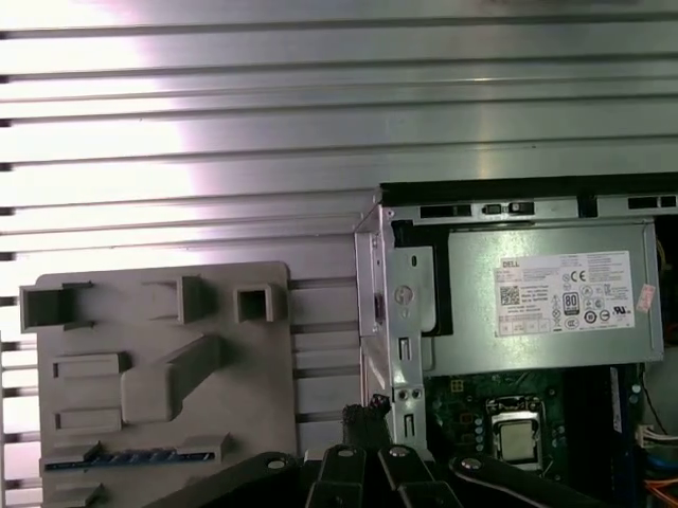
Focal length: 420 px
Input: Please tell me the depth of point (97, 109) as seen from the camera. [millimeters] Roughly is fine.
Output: Close to 374 mm.
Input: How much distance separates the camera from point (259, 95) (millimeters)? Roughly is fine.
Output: It's roughly 380 mm from the lens.
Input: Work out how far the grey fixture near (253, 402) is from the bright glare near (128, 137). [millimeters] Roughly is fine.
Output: Around 261 mm, point to point.
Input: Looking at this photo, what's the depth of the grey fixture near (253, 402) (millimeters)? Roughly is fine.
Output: 365 mm or so.
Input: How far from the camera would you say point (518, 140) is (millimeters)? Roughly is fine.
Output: That's 390 mm.
